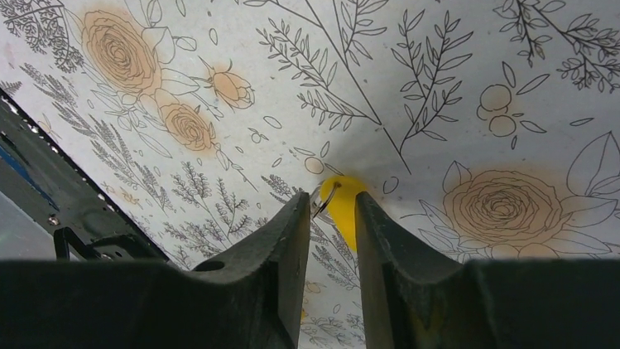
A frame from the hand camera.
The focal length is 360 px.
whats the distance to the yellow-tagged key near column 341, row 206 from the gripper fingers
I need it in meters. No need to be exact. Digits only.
0.01
